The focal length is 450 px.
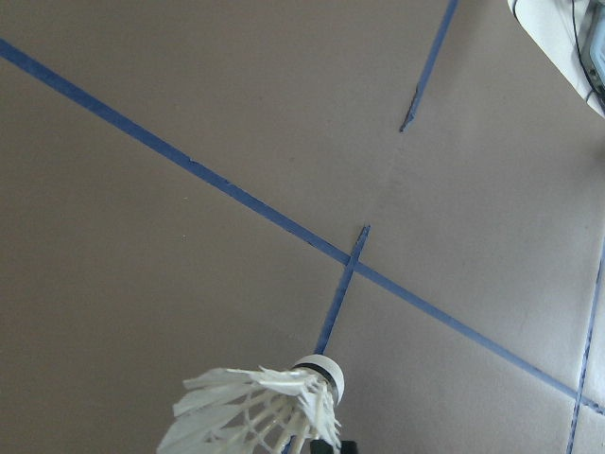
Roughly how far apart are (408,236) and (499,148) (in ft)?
0.60

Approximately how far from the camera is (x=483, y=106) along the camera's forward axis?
20.00 inches

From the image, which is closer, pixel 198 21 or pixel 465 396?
pixel 198 21

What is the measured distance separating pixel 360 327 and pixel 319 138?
171 millimetres

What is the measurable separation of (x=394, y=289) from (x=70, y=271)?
10.75 inches

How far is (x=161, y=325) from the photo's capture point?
310 mm

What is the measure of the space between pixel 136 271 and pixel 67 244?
0.151 ft

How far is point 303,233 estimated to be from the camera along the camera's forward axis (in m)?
0.37

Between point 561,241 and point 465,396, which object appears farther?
point 561,241

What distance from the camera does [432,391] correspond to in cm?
43.5

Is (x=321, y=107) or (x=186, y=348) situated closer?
(x=186, y=348)

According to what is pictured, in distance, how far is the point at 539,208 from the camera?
0.55m

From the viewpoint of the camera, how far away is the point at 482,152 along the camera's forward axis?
50.1 cm

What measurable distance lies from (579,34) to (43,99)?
2.280 feet

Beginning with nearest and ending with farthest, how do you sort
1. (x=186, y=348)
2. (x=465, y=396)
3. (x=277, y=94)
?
(x=186, y=348) → (x=277, y=94) → (x=465, y=396)

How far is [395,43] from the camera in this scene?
44.5 cm

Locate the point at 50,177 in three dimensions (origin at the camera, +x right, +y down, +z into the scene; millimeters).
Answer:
(-160, -37, 282)

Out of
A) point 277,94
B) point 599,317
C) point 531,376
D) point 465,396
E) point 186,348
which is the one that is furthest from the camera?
point 599,317

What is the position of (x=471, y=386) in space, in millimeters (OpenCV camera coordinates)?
(176, 157, 463)

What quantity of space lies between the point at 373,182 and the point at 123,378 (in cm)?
26.6

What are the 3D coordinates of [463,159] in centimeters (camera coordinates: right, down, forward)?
(17.6, -8.3, 48.4)

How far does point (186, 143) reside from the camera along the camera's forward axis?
32.9 cm

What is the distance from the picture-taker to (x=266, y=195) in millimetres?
359
